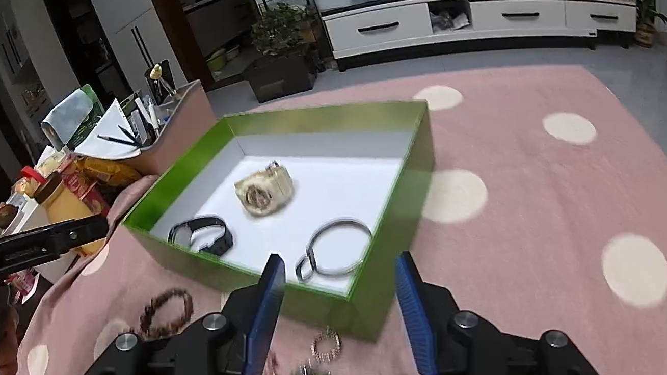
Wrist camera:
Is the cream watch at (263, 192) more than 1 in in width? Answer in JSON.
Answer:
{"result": true}
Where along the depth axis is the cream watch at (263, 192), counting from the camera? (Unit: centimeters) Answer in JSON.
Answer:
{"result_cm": 31.9}
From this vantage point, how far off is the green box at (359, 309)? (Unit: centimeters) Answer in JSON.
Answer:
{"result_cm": 16.3}
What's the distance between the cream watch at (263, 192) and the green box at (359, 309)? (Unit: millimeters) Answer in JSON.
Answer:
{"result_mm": 190}
